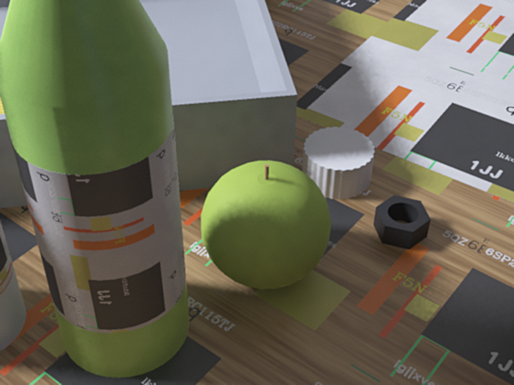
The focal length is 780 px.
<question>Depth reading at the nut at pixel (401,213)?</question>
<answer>About 53.3 cm.</answer>
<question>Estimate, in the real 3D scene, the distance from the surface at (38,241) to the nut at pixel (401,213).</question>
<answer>About 25.3 cm.</answer>
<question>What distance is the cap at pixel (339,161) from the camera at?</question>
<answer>About 54.3 cm.</answer>
